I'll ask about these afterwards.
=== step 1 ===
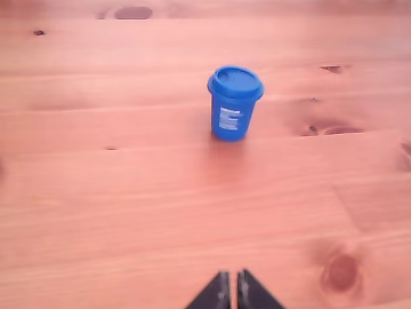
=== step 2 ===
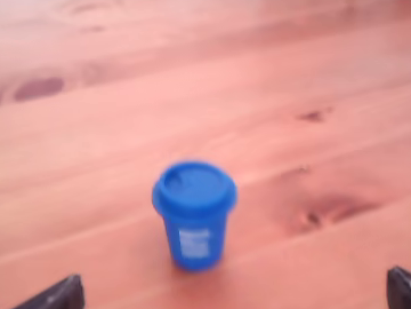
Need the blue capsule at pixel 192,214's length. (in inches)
approx. 1.9in

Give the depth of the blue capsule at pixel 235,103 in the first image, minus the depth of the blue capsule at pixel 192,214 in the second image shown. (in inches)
4.6in

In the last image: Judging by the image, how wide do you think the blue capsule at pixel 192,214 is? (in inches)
approx. 1.2in

